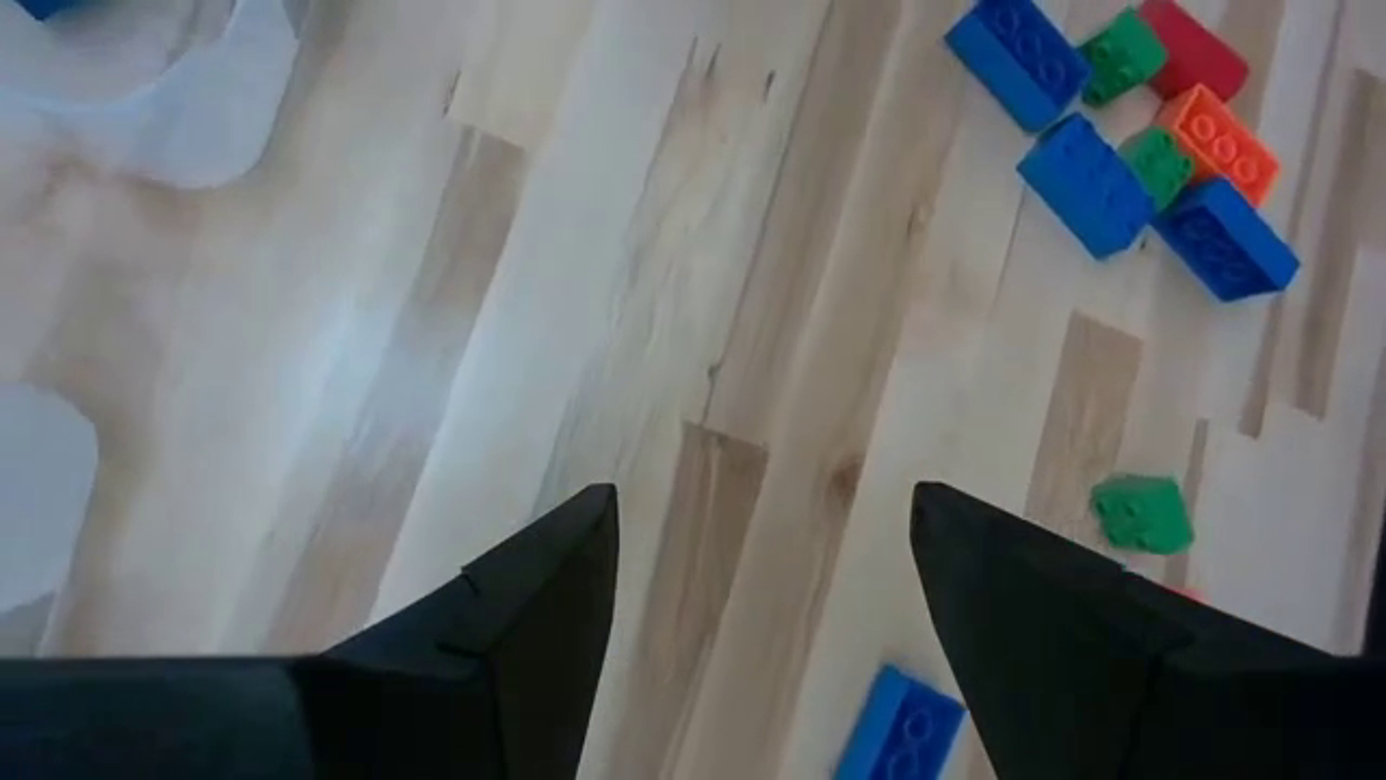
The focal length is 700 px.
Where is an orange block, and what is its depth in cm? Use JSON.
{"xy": [1224, 148], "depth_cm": 35.2}
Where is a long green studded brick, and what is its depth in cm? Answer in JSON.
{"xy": [1122, 53], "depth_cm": 32.9}
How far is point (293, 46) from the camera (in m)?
0.26
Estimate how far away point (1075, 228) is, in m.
0.34
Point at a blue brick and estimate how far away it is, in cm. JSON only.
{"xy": [1215, 230], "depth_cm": 34.4}
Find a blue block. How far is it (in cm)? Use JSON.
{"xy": [912, 716], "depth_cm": 28.4}
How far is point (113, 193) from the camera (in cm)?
24.2
